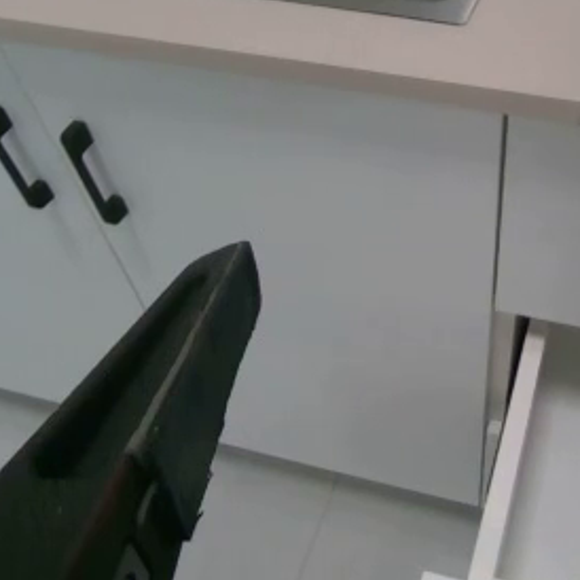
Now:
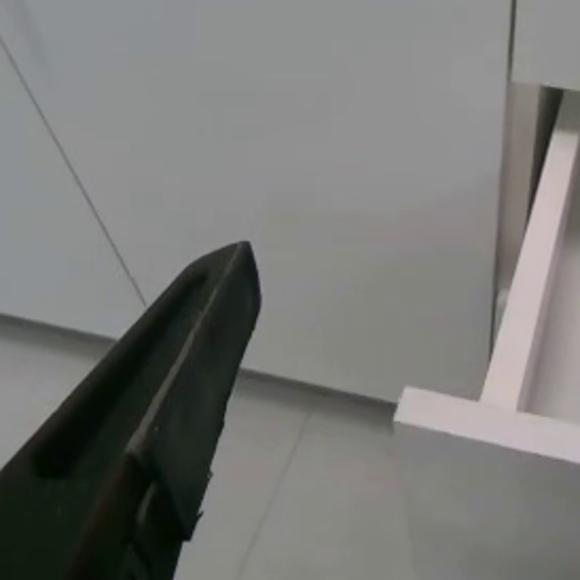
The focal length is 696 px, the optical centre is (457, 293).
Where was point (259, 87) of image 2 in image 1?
[310, 299]
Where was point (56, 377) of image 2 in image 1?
hidden
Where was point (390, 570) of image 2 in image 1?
out of view
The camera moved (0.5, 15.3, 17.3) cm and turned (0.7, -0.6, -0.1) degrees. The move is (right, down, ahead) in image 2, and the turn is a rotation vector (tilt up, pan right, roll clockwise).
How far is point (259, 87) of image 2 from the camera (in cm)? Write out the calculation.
Same point in image 1: (310, 299)
Lens distortion: small
Without the rotation = (310, 299) rotated by (-0.7, 0.6, 0.1) degrees = (318, 307)
Parallax in y = 307 - 87 = 220 px
Pixels from centre = 307 - 293 = 14 px
Depth = (focal length · move down - pixels from centre · move ahead) / parallax = (696 · 15.3 - 14 · 17.3) / 220 = (10648.8 - 242.2) / 220 = 10406.6 / 220 = 47.3 cm
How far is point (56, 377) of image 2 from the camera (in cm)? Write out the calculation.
Same point in image 1: hidden, so can't triangulate
Estimated depth ≈ 88.6 cm
